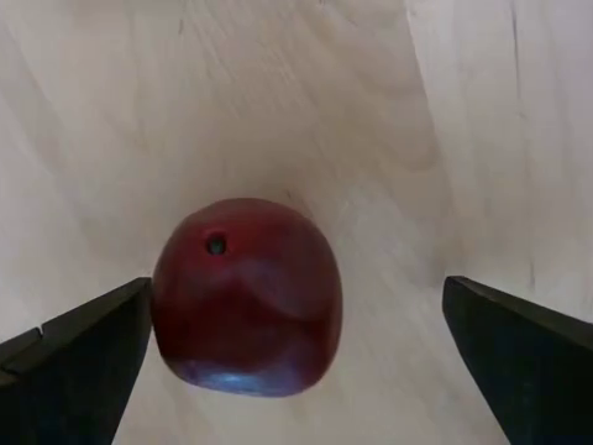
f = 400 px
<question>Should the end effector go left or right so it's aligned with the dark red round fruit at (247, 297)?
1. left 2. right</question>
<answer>1</answer>
